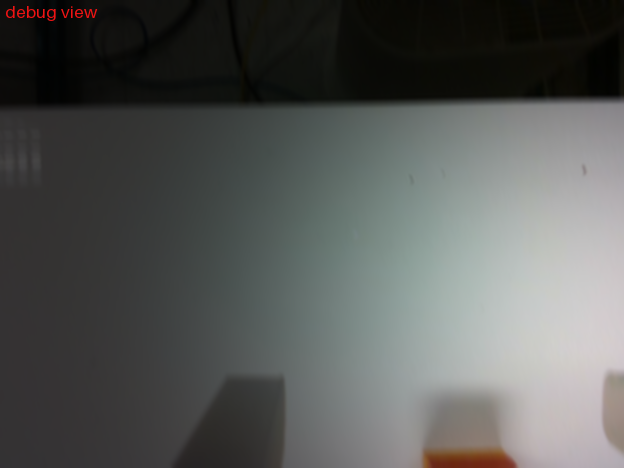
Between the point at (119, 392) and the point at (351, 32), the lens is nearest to the point at (119, 392).
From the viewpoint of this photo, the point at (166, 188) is 29.7 centimeters away.
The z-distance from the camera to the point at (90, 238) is 29.8 centimeters.
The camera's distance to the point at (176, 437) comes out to 29.8 centimeters.
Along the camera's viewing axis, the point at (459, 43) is 80.2 centimeters out.
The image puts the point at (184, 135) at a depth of 29.7 centimeters.
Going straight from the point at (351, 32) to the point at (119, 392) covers 67.3 centimeters.
